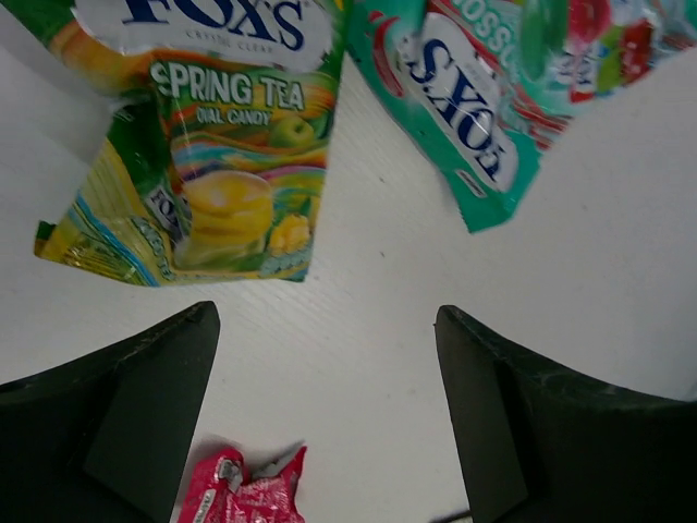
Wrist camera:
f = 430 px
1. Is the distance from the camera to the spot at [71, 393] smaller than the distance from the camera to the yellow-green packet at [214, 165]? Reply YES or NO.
YES
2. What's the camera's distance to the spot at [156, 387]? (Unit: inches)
4.0
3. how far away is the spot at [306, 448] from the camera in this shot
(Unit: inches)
12.7
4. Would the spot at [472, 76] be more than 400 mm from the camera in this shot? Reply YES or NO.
NO
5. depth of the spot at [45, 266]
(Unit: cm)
21.5
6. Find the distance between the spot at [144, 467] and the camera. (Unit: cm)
9.6
